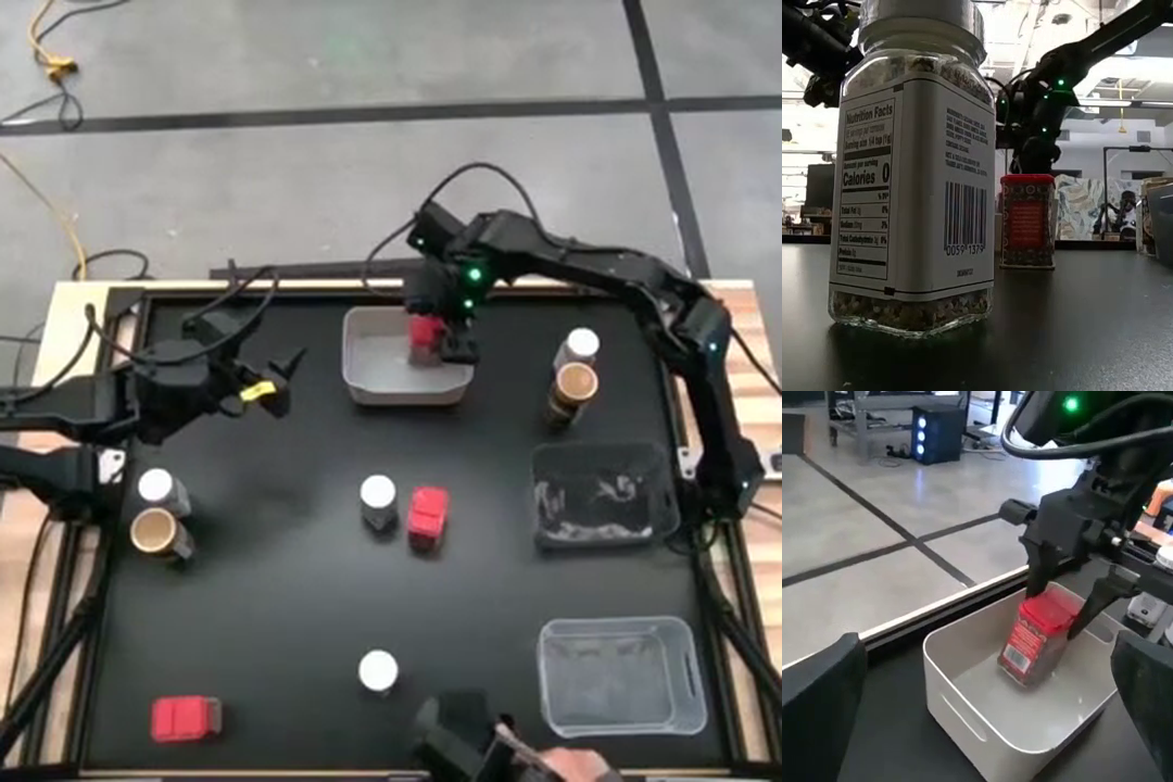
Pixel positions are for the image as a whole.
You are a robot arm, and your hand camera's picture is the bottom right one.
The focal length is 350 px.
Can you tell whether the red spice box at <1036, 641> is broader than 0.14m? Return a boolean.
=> false
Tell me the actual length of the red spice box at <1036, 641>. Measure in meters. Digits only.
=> 0.110
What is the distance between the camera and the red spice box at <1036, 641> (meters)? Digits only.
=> 0.334
